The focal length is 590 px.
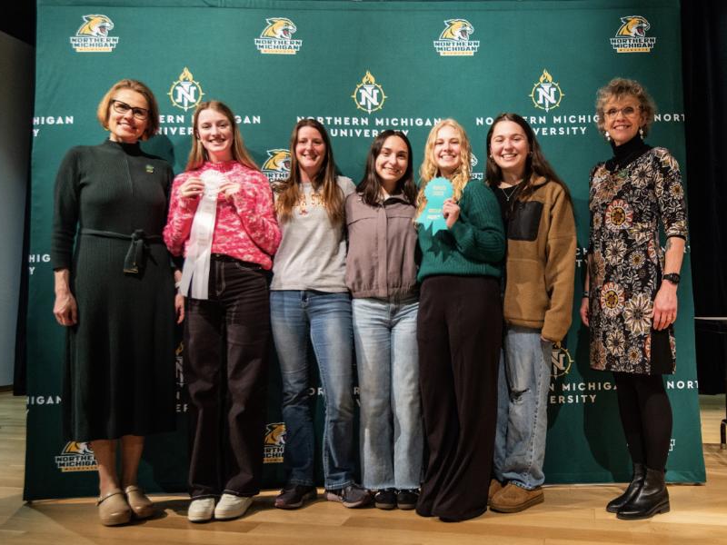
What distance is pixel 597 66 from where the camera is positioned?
10.4 ft

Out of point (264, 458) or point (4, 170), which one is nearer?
point (264, 458)

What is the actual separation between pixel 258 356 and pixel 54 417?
1.22 metres

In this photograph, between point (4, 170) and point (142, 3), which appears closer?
point (142, 3)

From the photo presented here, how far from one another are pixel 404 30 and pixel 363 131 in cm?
60

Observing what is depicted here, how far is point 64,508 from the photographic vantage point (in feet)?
9.15

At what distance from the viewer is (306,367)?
2.73 meters

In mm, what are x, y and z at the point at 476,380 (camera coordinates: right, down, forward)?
(470, 448, 2455)

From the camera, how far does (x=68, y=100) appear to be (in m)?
3.05

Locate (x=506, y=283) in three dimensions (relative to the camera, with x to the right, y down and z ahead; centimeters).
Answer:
(64, 5, 263)

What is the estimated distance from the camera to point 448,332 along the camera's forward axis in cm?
248

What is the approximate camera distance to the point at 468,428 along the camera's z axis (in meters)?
2.44

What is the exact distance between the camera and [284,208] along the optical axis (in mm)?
2703

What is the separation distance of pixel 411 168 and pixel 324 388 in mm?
1098

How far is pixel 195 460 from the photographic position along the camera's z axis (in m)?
2.54

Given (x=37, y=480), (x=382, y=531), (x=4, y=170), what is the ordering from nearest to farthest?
(x=382, y=531) < (x=37, y=480) < (x=4, y=170)

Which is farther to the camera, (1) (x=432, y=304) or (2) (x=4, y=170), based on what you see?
(2) (x=4, y=170)

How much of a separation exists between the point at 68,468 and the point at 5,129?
4.66 meters

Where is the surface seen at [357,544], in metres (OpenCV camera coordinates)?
(-0.02, 1.02, 2.22)

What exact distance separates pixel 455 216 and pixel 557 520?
135 centimetres

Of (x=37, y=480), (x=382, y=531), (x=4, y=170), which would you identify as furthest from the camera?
(x=4, y=170)

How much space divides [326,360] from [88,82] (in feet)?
6.27

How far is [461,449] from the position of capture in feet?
8.00
